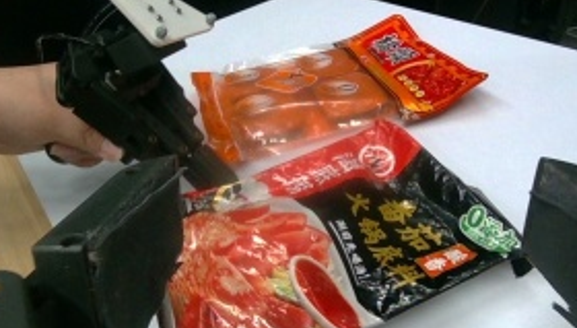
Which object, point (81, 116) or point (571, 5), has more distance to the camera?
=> Point (571, 5).
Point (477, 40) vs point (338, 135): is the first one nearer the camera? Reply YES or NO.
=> NO.
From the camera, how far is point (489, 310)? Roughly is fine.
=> 242 mm.
